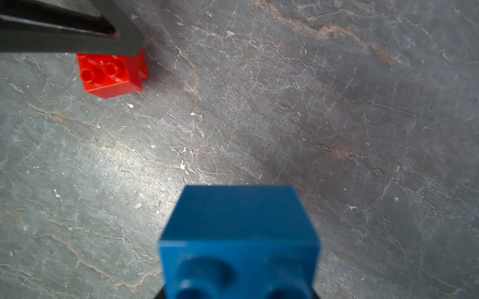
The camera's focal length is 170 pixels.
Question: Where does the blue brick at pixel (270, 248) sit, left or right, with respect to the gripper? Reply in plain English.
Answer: The lateral correction needed for the blue brick at pixel (270, 248) is to the right.

